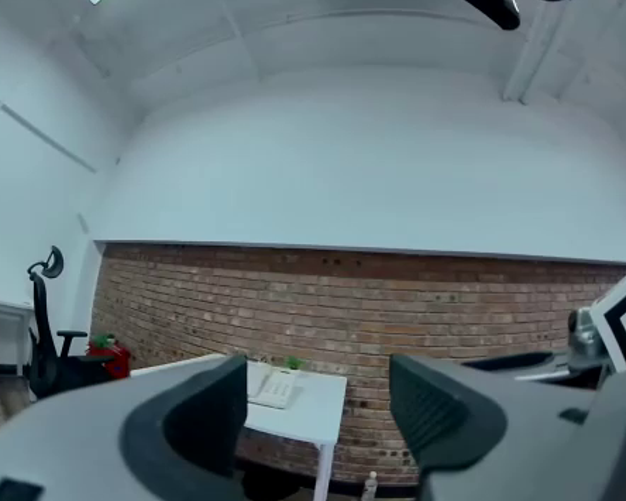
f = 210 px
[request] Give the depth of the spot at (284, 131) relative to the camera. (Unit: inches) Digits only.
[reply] 53.0
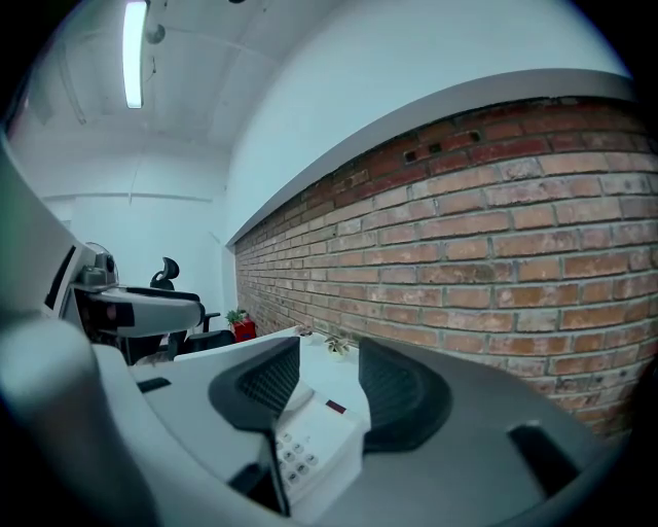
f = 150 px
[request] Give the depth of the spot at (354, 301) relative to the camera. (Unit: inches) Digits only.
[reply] 20.9
